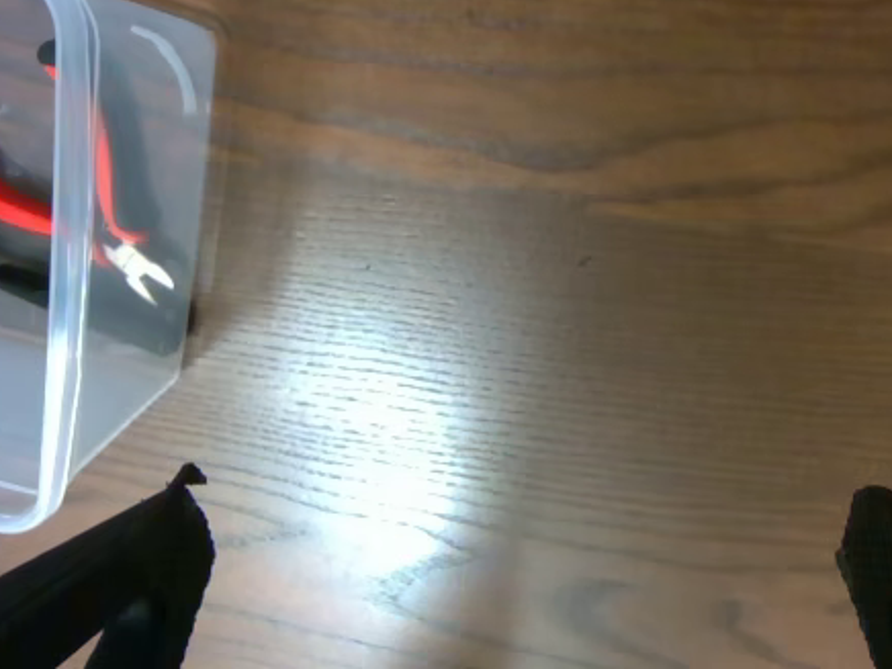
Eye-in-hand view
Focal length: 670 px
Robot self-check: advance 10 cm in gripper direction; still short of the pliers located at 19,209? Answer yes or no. yes
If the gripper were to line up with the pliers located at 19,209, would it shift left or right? left
